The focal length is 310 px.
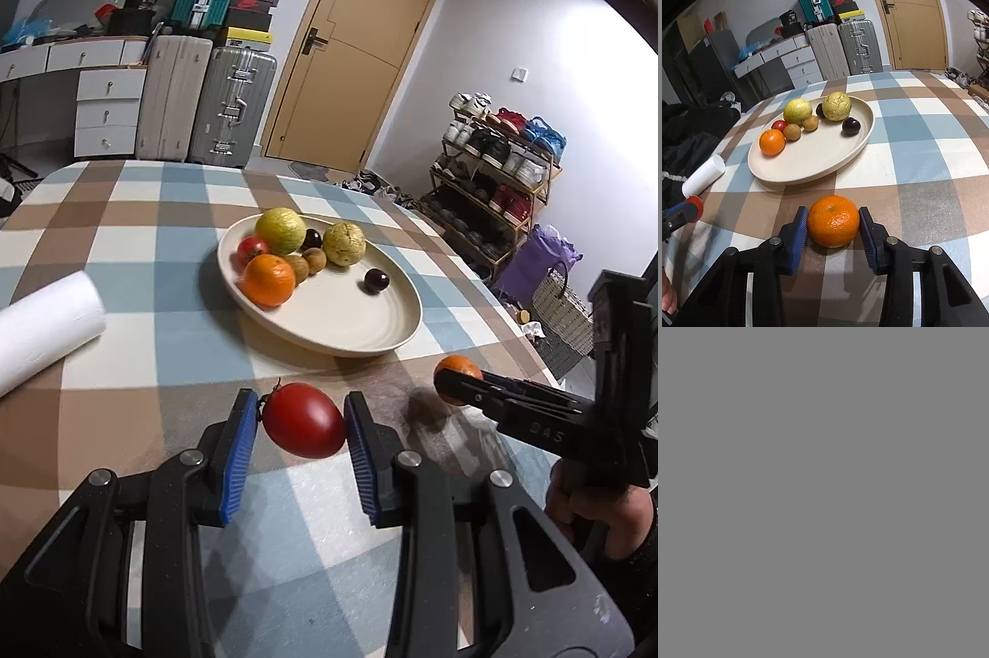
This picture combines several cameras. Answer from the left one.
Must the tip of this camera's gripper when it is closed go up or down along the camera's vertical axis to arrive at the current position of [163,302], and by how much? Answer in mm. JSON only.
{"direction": "up", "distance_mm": 51}

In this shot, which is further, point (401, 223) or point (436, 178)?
point (436, 178)

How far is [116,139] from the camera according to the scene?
3.503 ft

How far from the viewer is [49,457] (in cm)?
10.6

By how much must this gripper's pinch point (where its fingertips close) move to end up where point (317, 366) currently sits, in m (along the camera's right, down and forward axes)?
(0.004, -0.003, 0.100)

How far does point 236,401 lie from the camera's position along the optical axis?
10.8 centimetres

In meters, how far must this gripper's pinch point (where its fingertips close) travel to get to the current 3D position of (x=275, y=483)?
0.065

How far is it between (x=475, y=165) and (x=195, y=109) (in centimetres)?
156.0

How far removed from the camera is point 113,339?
0.175m

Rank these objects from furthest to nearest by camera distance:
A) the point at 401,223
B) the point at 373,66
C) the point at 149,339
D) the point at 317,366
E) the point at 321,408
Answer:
the point at 373,66
the point at 401,223
the point at 317,366
the point at 149,339
the point at 321,408

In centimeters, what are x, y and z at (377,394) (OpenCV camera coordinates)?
(3.8, 5.0, 23.4)

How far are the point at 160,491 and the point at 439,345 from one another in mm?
297

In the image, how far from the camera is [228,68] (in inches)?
41.51

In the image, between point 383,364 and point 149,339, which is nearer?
point 149,339

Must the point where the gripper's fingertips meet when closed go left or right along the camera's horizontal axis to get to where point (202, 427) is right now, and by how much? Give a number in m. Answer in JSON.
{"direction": "left", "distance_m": 0.059}

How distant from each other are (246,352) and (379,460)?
154 mm

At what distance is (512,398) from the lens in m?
0.171

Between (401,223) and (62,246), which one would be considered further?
(401,223)

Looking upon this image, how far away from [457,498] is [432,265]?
430mm

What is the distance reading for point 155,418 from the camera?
15.4cm

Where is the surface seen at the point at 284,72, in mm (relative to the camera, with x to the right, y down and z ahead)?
(-252, -1727, 1560)

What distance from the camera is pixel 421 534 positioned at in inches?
2.05

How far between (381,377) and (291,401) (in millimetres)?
146

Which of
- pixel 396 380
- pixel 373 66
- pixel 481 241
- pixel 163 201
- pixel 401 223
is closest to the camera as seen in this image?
pixel 396 380

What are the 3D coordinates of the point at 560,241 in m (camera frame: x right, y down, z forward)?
(1.077, -0.379, 1.094)

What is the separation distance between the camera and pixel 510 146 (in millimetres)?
1212

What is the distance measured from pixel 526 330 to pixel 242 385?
0.958m
